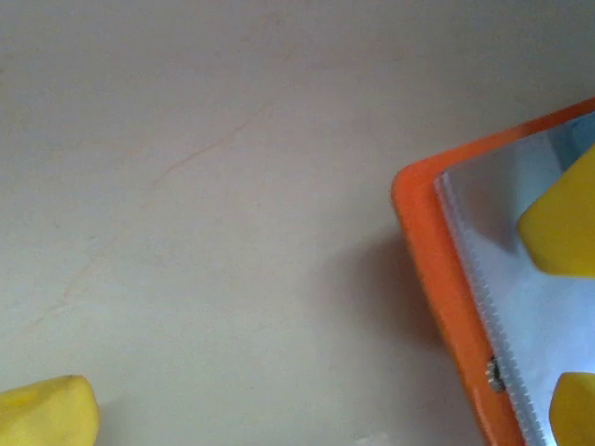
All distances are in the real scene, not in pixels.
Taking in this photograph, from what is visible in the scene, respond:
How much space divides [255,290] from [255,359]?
1.8 centimetres

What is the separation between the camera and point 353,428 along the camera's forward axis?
0.125 metres

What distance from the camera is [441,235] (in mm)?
101

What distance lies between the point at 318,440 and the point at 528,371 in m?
0.057

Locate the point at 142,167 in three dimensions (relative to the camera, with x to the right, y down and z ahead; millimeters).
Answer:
(-39, -14, 117)

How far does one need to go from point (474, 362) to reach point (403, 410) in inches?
1.56

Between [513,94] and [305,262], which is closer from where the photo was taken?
[305,262]

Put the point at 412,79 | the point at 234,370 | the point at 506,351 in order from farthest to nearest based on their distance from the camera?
the point at 412,79, the point at 234,370, the point at 506,351

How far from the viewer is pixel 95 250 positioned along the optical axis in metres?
0.113

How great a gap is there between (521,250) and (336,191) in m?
0.051

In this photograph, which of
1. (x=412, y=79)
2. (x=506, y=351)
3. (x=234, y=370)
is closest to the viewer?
(x=506, y=351)

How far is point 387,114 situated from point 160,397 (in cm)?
10.0

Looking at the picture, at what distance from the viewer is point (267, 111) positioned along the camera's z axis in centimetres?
12.7

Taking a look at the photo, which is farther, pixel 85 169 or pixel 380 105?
pixel 380 105

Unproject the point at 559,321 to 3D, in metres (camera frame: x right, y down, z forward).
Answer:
(0.061, 0.023, 0.102)

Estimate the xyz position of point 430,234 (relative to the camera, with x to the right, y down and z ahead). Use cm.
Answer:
(3.0, 0.3, 10.1)

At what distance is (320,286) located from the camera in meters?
0.126

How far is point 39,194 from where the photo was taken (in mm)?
111

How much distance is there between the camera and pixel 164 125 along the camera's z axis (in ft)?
0.392

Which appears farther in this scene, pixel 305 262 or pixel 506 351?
pixel 305 262

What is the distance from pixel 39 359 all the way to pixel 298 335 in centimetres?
6.2

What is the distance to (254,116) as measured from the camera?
0.125 metres

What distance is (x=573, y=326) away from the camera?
4.05 inches
